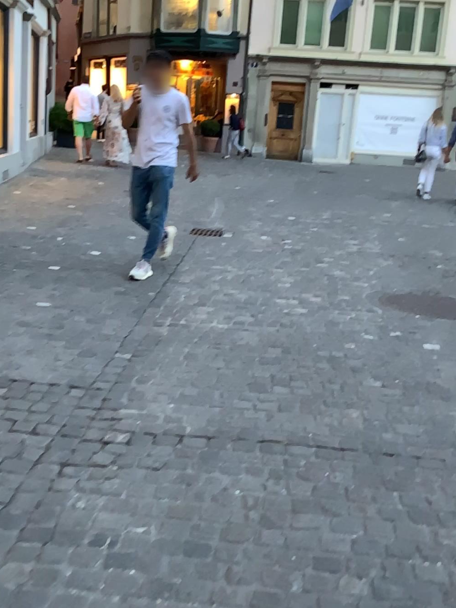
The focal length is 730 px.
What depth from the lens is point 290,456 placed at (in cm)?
286

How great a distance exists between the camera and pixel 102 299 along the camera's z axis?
4.88 m

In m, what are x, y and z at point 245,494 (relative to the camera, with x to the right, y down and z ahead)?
(0.06, 0.66, 2.57)

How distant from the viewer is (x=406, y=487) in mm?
2684

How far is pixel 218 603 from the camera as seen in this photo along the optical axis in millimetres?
2010

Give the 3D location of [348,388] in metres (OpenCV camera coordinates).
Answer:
(0.59, 0.41, 3.61)

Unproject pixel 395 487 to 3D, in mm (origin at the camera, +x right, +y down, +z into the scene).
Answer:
(601, 655, 2681)

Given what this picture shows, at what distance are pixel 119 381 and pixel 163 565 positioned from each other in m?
1.48

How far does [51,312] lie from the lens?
177 inches

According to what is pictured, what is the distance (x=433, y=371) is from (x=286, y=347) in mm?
802

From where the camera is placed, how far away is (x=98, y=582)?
81.4 inches

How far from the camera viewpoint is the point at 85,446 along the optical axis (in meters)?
2.87

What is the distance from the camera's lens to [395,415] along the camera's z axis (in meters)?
3.31

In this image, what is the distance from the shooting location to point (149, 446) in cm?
290
